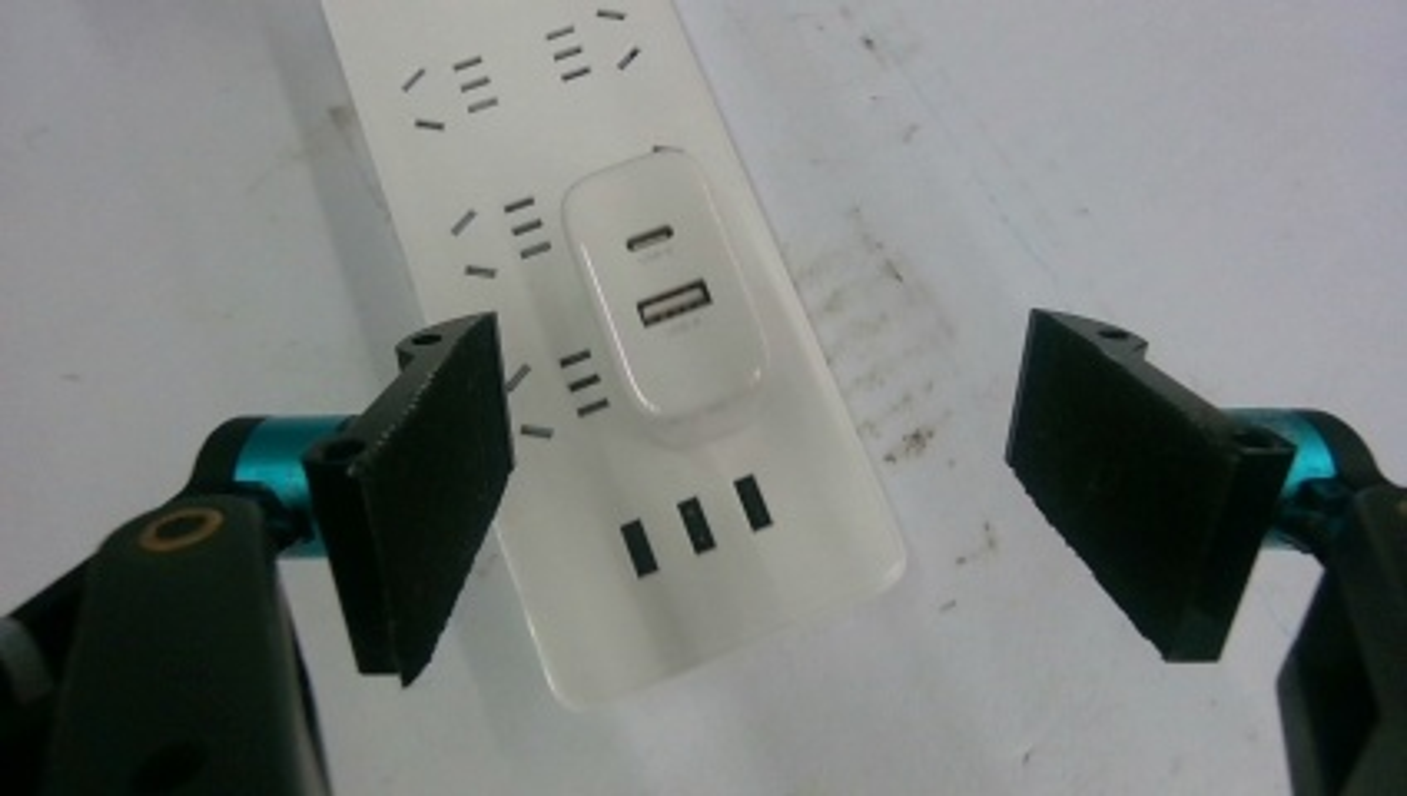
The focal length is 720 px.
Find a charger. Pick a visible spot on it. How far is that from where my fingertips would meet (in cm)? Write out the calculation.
Where the fingertips would meet: at (759, 452), depth: about 11.2 cm
Charger: at (658, 253), depth: about 17.0 cm
Ahead = object depth - fingertip depth = 17.0 - 11.2 = 5.8 cm
Right of the fingertips: about -1.9 cm
Down from the fingertips: about -4.3 cm
Distance = sqrt(ahead^2 + right^2 + down^2) = sqrt(5.8^2 + (-1.9)^2 + (-4.3)^2) = 7.5 cm
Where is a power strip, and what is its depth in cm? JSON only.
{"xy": [691, 538], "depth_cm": 16.2}
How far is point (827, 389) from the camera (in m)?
0.169
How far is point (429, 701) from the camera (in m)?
0.182
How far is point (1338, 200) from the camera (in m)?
0.212
